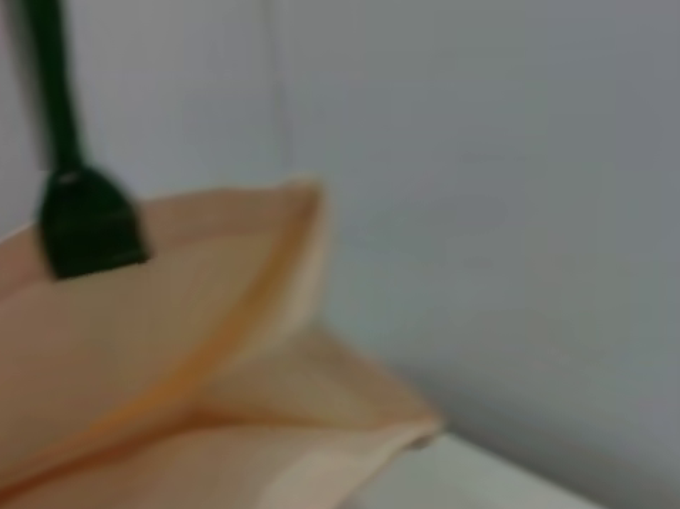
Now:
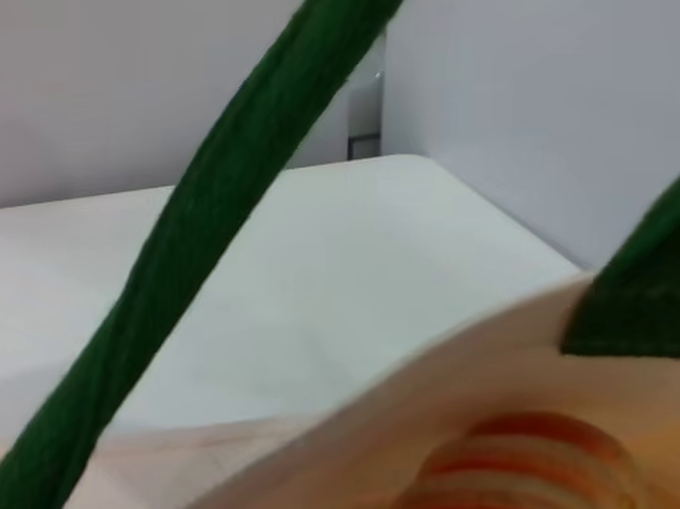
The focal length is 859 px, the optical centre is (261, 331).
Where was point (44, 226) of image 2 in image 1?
out of view
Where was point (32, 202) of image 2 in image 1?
out of view
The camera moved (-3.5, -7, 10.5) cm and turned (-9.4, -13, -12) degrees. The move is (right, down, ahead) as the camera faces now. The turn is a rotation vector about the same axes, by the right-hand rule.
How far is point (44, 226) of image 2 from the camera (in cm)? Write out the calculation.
Match in image 1: out of view, so can't triangulate
Estimated depth ≈ 63.4 cm
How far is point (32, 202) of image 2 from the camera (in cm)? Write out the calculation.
Match in image 1: out of view, so can't triangulate
Estimated depth ≈ 69.1 cm
